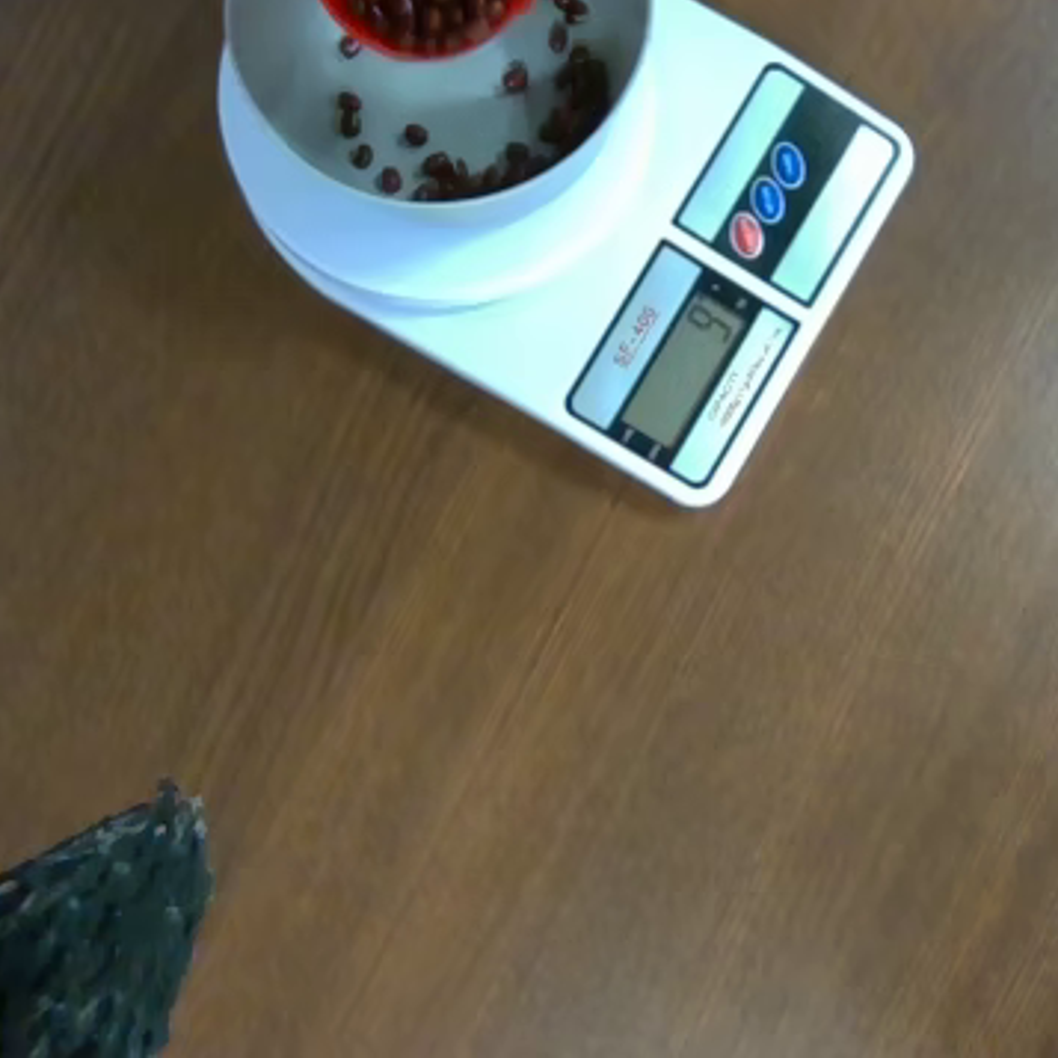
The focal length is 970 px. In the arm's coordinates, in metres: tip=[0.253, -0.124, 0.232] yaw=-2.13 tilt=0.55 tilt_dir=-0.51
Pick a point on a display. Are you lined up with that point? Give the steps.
Display: pixel (697, 348)
Spot straight below the gripper: (685, 684)
Gap right in the picture ~ 0.004 m
Gap up in the picture ~ 0.114 m
Picture right, in the arm's axes = (cos(yaw), sin(yaw)) = (cos(-2.13), sin(-2.13)) = (-0.531, -0.848)
Picture up, in the arm's axes = (-sin(yaw), cos(yaw)) = (0.848, -0.531)
Move = gap right * picture right + gap up * picture up = 0.004 * (-0.531, -0.848) + 0.114 * (0.848, -0.531) = (0.095, -0.064) m
New position = tip + move = (0.253, -0.124) + (0.095, -0.064) = (0.348, -0.188) m
Distance to move = sqrt(0.095**2 + (-0.064)**2) = 0.115 m
Lined up (within 0.02 m)? 0.115 >= 0.02, so no
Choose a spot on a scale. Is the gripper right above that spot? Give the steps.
Scale: pixel (629, 306)
Spot straight below the gripper: (685, 684)
Gap right in the picture ~ -0.020 m
Gap up in the picture ~ 0.128 m
Picture right, in the arm's axes = (cos(yaw), sin(yaw)) = (cos(-2.13), sin(-2.13)) = (-0.531, -0.848)
Picture up, in the arm's axes = (-sin(yaw), cos(yaw)) = (0.848, -0.531)
Move = gap right * picture right + gap up * picture up = -0.020 * (-0.531, -0.848) + 0.128 * (0.848, -0.531) = (0.119, -0.051) m
New position = tip + move = (0.253, -0.124) + (0.119, -0.051) = (0.372, -0.175) m
Distance to move = sqrt(0.119**2 + (-0.051)**2) = 0.129 m
Lined up (within 0.02 m)? 0.129 >= 0.02, so no
